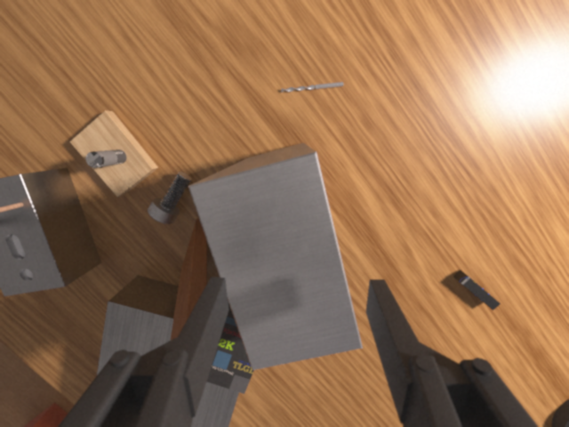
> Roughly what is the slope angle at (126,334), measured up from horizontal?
0°
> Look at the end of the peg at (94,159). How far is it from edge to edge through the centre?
1.5 centimeters
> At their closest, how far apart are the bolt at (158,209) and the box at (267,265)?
6.4 centimeters
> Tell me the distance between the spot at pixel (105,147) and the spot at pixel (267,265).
26.2 centimeters
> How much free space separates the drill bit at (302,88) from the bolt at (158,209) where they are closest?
13.1 centimeters
